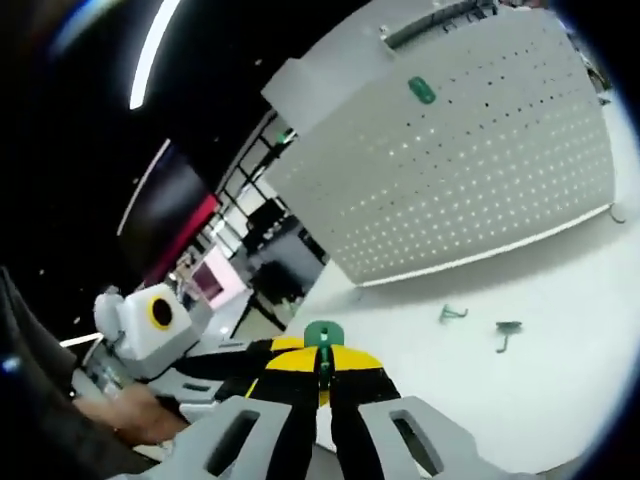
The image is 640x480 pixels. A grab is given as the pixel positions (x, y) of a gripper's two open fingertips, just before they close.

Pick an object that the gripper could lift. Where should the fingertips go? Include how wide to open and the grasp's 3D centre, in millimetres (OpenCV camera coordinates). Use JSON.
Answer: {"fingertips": [[443, 301], [453, 326]], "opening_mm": 63, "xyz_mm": [211, 111, 303]}

